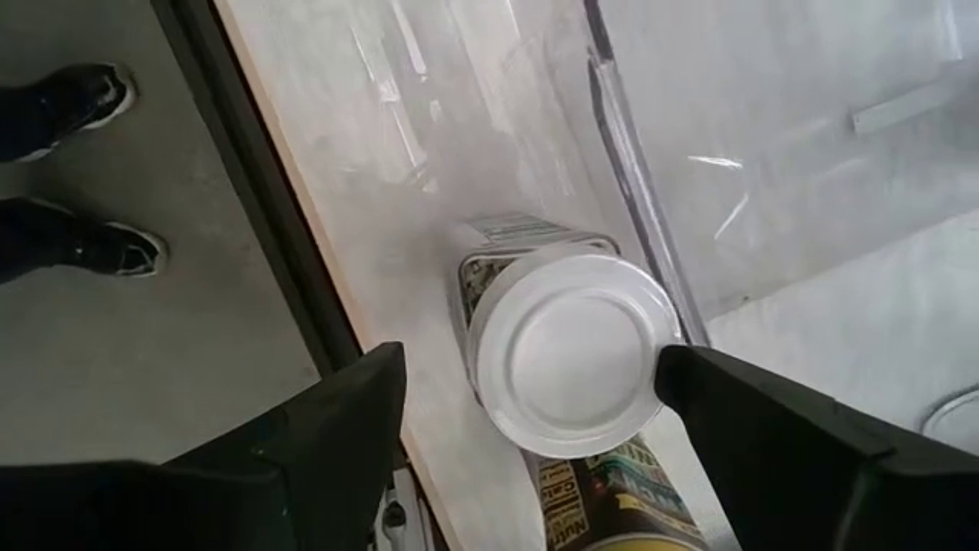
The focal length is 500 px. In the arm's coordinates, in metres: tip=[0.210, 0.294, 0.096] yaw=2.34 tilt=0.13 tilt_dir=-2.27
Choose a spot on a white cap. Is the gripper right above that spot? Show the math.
White cap: at (575, 322)
Spot straight below the gripper: (540, 344)
Offset right in the image ≈ 0.008 m
Offset up in the image ≈ 0.004 m
Image right, in the arm's axes = (cos(yaw), sin(yaw)) = (cos(2.34), sin(2.34)) = (-0.696, 0.718)
Image up, in the arm's axes = (-sin(yaw), cos(yaw)) = (-0.718, -0.696)
Move = offset right × image right + offset up × image up = 0.008 × (-0.696, 0.718) + 0.004 × (-0.718, -0.696) = (-0.008, 0.003) m
Goal = tip + move = (0.210, 0.294) + (-0.008, 0.003) = (0.202, 0.297) m
Distance to move = √((-0.008)² + 0.003²) = 0.009 m
Lined up (within 0.02 m)? 0.009 < 0.02, so yes
